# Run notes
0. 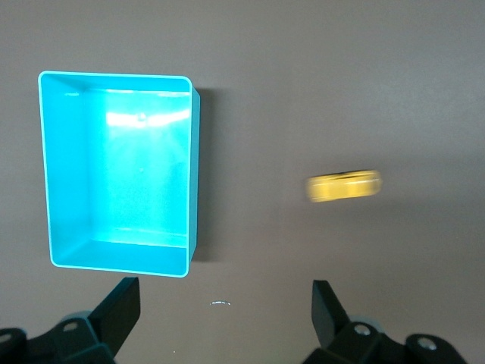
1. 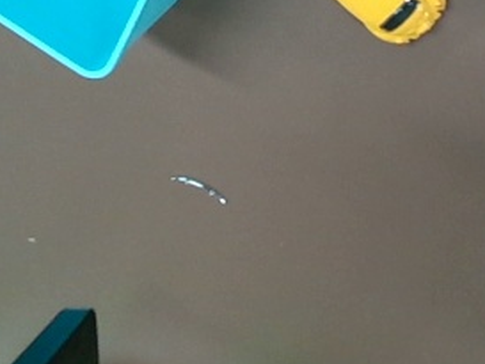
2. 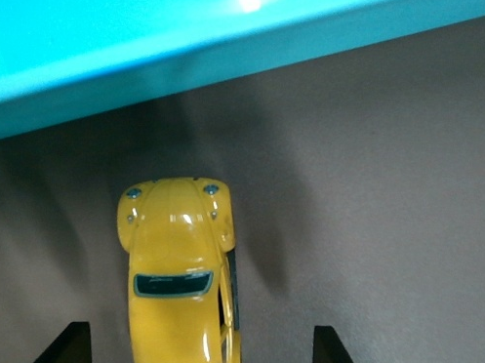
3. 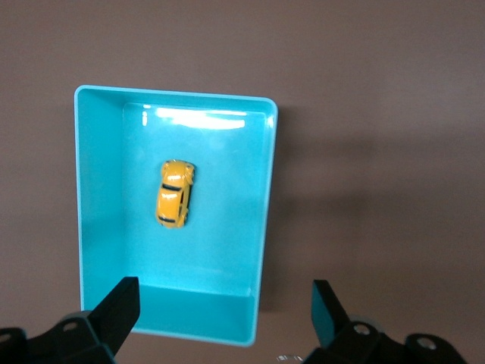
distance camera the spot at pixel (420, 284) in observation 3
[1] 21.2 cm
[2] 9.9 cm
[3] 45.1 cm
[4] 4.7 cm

3

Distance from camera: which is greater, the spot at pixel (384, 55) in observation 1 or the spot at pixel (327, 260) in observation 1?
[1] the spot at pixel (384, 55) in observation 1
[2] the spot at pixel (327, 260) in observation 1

2

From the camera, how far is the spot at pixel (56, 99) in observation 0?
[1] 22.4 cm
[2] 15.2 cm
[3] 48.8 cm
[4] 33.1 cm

3

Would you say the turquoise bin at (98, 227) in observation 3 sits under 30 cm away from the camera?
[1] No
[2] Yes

1

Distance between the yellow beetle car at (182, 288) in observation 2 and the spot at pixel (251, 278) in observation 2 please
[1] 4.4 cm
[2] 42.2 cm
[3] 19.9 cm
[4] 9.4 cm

1

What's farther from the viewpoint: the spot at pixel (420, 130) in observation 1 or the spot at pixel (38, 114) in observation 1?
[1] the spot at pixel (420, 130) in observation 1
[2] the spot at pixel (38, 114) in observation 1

2

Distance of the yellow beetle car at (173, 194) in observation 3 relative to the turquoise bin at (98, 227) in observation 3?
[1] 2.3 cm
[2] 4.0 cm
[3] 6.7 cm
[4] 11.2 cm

4

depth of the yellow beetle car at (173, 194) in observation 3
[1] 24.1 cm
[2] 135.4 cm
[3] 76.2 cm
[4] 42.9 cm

4

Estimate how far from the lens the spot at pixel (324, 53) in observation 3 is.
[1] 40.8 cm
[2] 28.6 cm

1

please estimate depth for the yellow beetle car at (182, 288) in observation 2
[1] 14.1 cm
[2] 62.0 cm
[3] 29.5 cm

1

